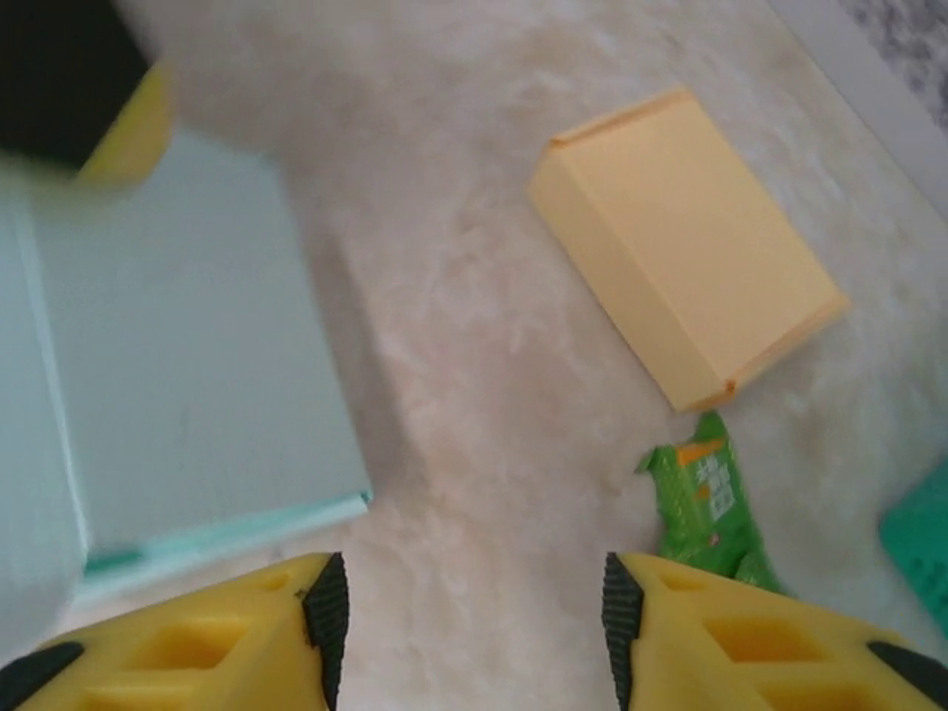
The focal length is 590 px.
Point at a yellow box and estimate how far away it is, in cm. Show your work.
Location: (689, 255)
Edge pixels: (591, 123), (768, 363)
Size in pixels = √((768 - 591)² + (363 - 123)²) = 298 px
Physical size ≈ 14.8 cm
Depth = focal length × physical size / size in pixels = 590 × 14.8 / 298 = 29.3 cm
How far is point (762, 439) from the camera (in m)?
0.31
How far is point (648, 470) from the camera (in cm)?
28.9
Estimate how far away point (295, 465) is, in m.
0.20
